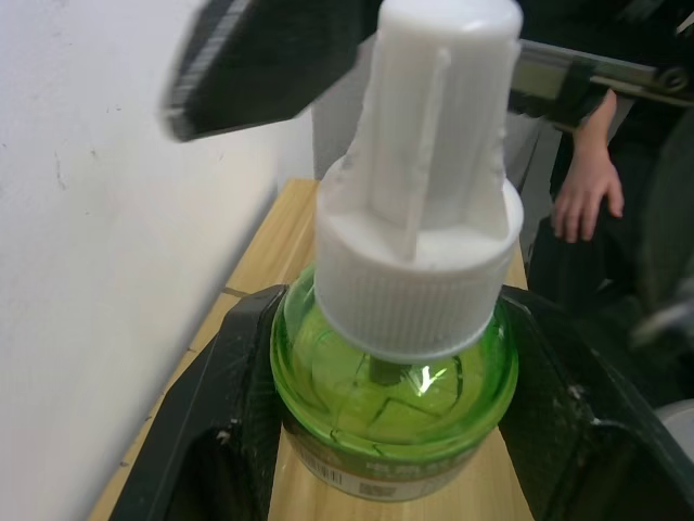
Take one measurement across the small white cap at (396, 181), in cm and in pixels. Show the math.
True span ~ 2.4 cm
Opposite edges: (323, 181), (506, 181)
Span in pixels = 506 - 323 = 183 px
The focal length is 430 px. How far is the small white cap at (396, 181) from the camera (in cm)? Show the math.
Distance = focal length * true span / span in pixels = 430 * 2.4 / 183 = 5.6 cm
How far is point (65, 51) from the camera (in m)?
0.222
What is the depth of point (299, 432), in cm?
6.8
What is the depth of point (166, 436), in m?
0.057
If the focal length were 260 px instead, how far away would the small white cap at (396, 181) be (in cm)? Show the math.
Distance = focal length * true span / span in pixels = 260 * 2.4 / 183 = 3.4 cm
